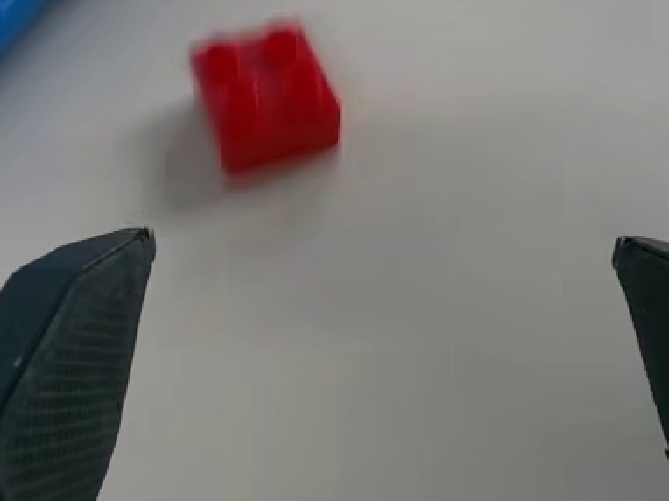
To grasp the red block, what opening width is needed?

33 mm

